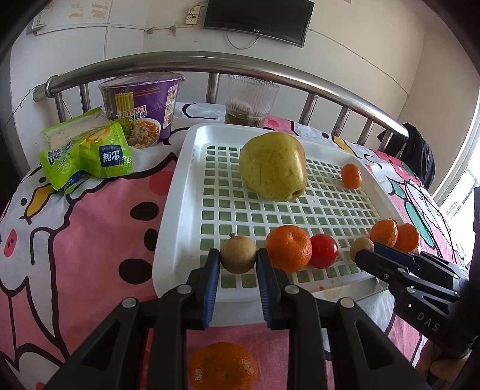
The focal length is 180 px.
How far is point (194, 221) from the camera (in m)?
0.158
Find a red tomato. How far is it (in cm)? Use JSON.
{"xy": [324, 245], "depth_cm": 13.4}
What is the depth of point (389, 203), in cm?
21.7
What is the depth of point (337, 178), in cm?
26.4
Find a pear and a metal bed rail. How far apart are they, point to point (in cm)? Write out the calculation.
Pear: at (272, 163), depth ≈ 15.6 cm
Metal bed rail: at (212, 62), depth ≈ 35.1 cm
Gap across the image ≈ 33.0 cm
Depth gap = 35.1 - 15.6 = 19.5 cm
Total distance = √(gap across the image² + depth gap²) = √(33.0² + 19.5²) = 38.3 cm
